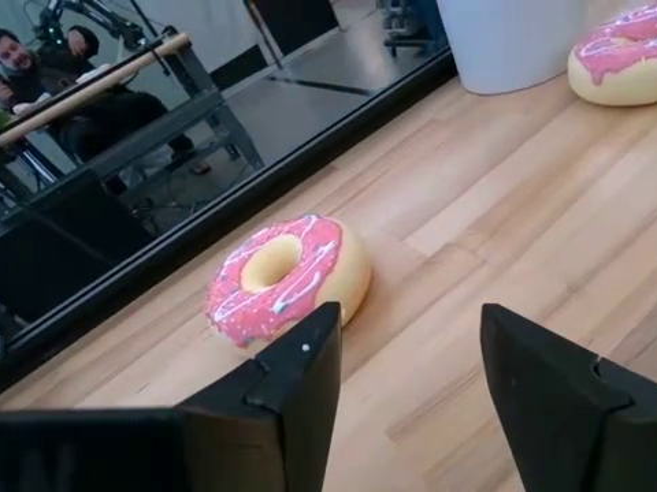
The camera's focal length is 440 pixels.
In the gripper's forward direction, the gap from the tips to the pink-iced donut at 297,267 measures 3.6 in.
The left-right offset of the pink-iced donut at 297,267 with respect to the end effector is 1.8 in to the left.
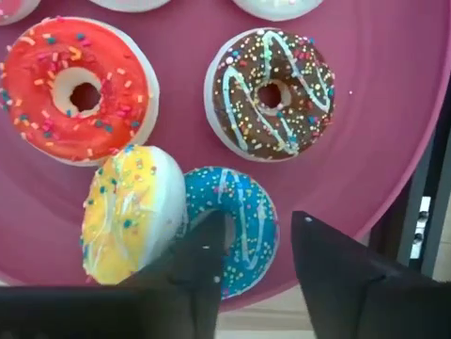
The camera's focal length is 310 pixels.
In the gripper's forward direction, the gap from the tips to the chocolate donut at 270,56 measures 0.8 in.
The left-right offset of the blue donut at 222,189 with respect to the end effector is 0.6 in to the left.
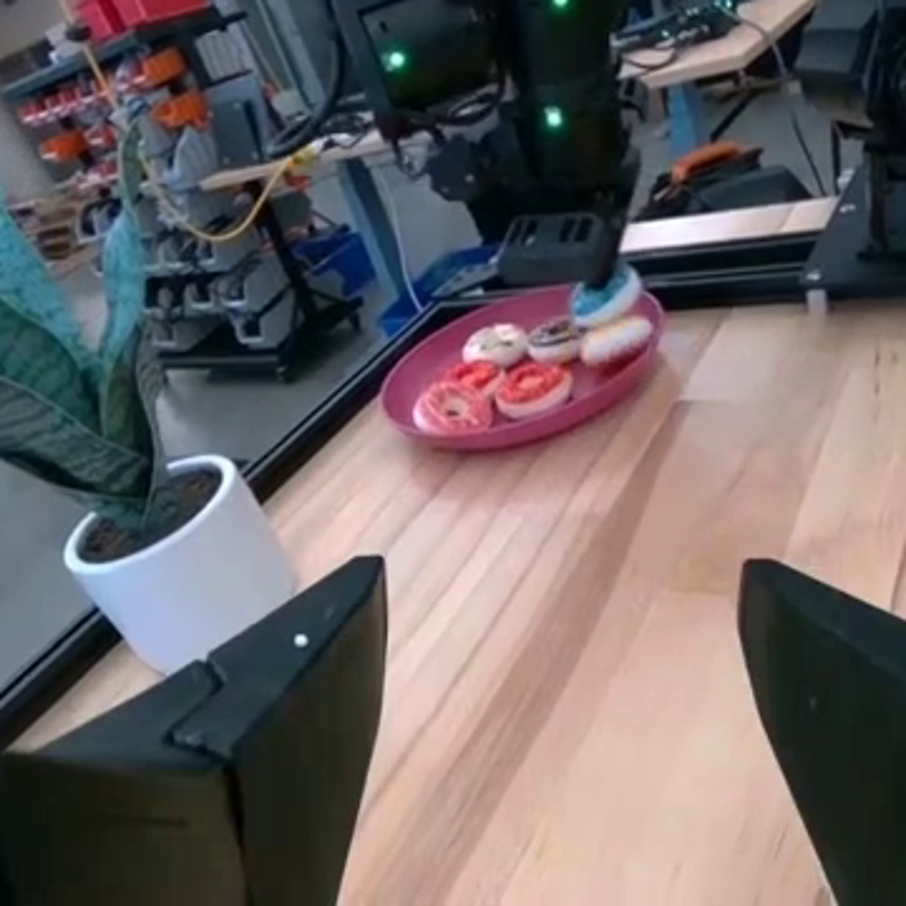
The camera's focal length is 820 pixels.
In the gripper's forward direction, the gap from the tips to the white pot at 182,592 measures 10.1 in.
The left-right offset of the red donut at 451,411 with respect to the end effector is 1.6 in to the left.
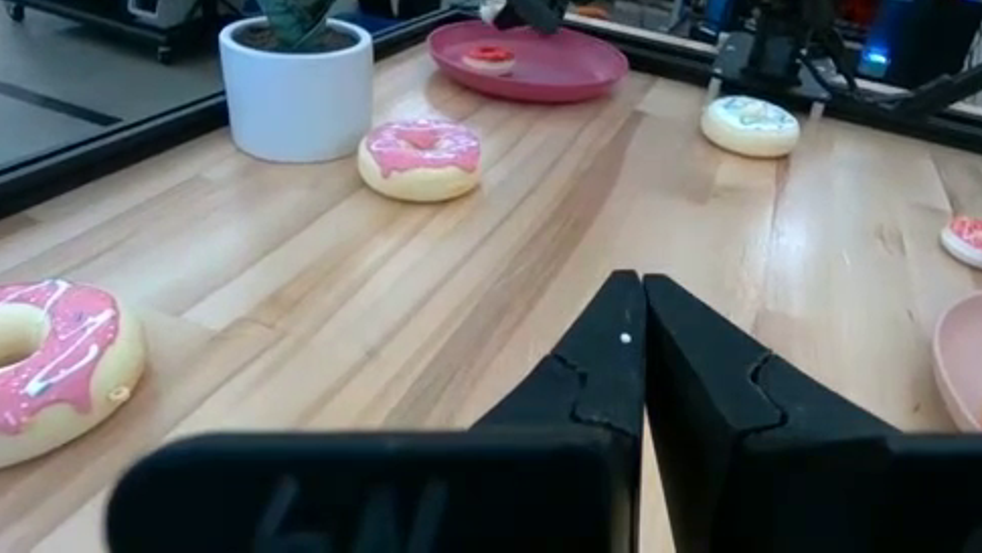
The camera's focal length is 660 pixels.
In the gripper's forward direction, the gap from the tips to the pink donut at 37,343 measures 4.5 in.
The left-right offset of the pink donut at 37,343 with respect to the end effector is 8.6 in to the left.
